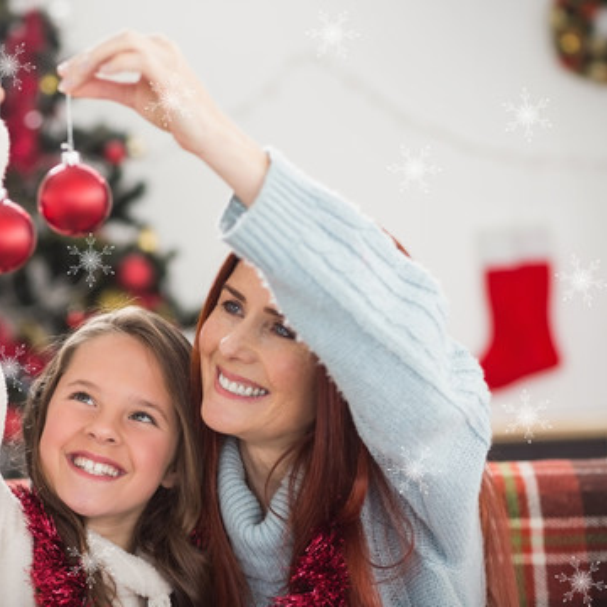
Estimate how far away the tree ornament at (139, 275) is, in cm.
256.8
